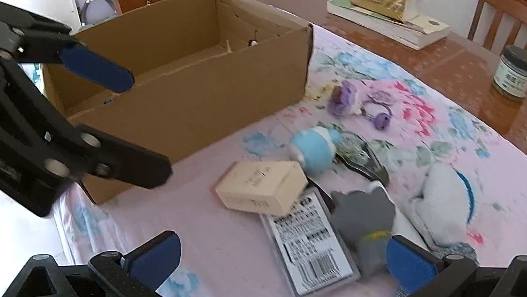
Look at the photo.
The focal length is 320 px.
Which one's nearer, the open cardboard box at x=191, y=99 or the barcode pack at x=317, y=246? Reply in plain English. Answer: In this photo, of the open cardboard box at x=191, y=99 and the barcode pack at x=317, y=246, the one closer to the camera is the barcode pack.
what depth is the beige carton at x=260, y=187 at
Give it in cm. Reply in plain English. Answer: The z-distance from the camera to the beige carton at x=260, y=187 is 25.0 cm.
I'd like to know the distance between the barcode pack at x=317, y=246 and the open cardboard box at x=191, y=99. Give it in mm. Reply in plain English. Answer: The real-world distance between the barcode pack at x=317, y=246 and the open cardboard box at x=191, y=99 is approximately 176 mm.
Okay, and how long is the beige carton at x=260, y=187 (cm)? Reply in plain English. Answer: At full length, the beige carton at x=260, y=187 measures close to 7.9 cm.
